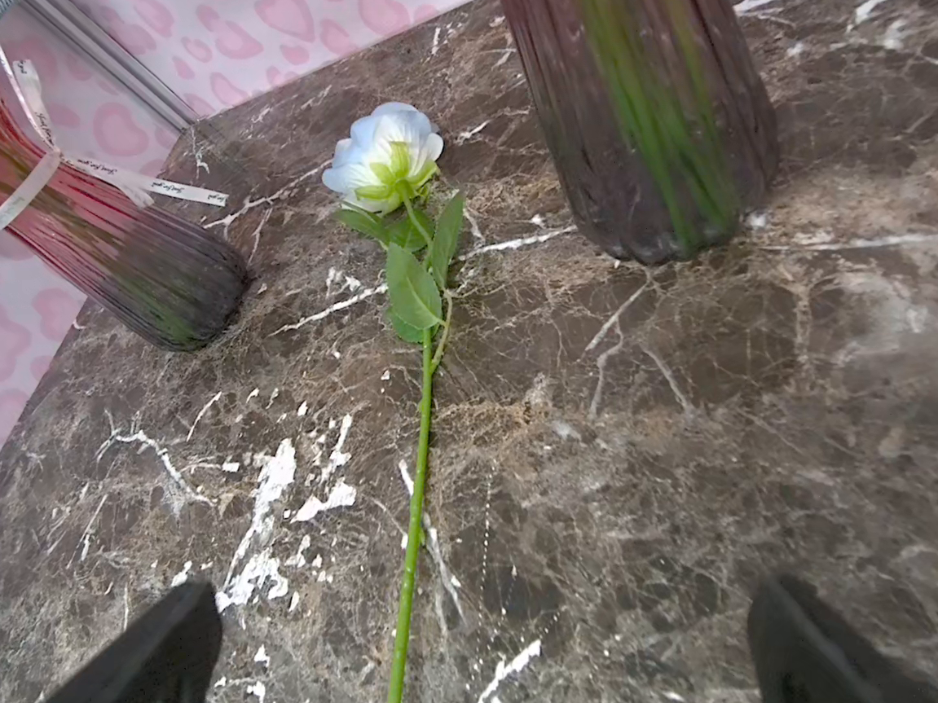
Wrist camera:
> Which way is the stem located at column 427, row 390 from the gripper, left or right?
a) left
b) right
a) left
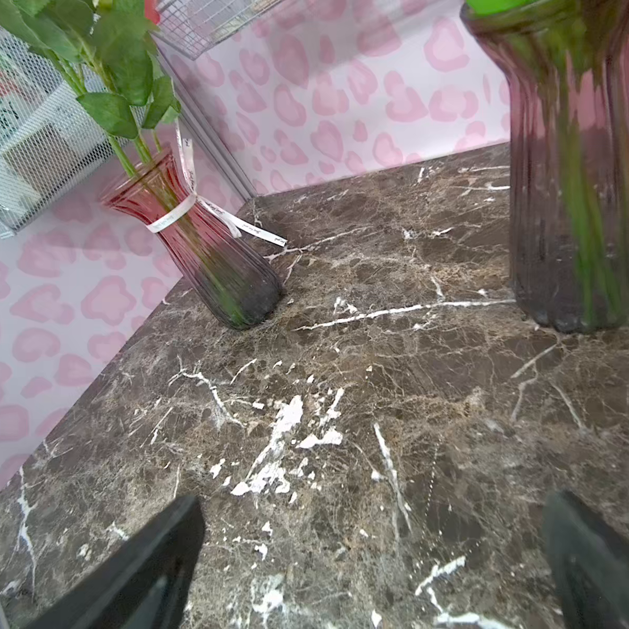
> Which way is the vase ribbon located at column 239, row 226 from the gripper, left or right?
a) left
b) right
a) left
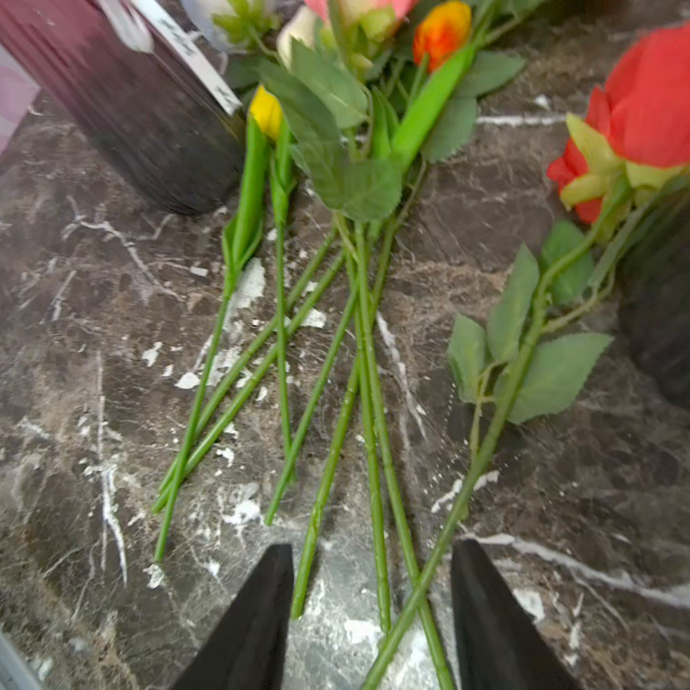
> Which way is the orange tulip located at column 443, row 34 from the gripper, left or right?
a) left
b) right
b) right
